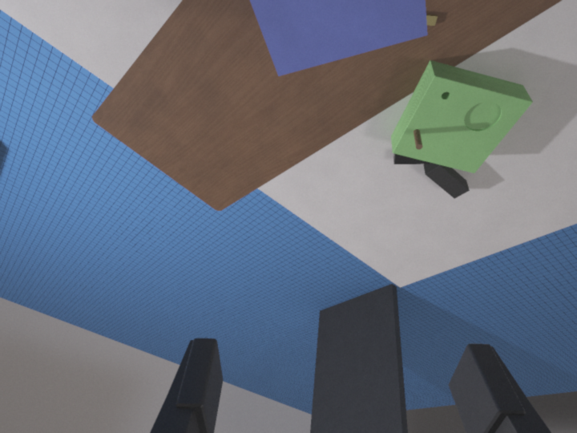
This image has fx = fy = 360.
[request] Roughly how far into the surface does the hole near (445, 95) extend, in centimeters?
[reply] 1.0 centimeters
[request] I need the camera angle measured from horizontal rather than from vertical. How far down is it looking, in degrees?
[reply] 41°
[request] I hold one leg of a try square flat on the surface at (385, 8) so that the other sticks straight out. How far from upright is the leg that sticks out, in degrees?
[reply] 0°
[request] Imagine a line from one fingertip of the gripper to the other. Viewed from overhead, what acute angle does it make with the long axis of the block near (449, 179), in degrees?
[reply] 37°
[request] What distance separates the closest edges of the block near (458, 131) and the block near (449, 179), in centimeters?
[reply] 1.2 centimeters
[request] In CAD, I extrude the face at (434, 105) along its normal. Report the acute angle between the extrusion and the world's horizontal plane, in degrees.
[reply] 90°
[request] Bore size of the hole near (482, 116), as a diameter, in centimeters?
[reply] 4.3 centimeters
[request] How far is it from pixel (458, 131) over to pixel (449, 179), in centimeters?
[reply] 10.1 centimeters
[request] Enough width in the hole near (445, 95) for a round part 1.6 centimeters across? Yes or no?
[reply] no
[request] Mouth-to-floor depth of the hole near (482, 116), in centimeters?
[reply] 0.3 centimeters
